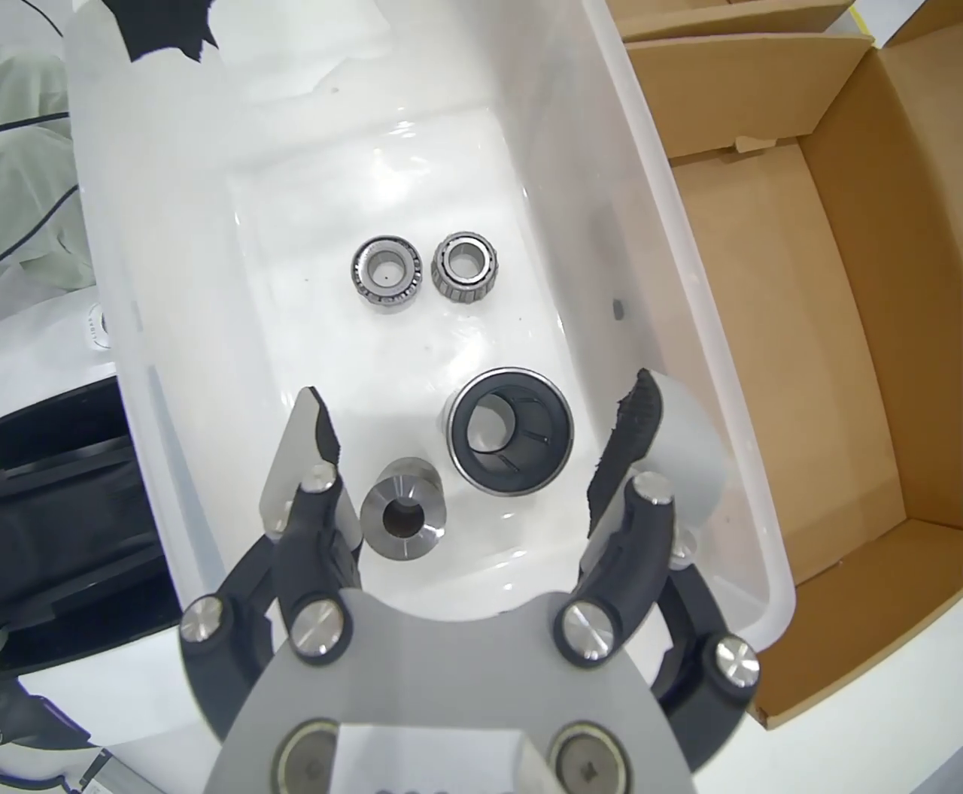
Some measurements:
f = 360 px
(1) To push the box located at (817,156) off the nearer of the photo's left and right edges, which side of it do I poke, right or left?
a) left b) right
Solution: a
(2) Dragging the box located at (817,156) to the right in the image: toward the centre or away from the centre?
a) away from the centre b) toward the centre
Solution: a
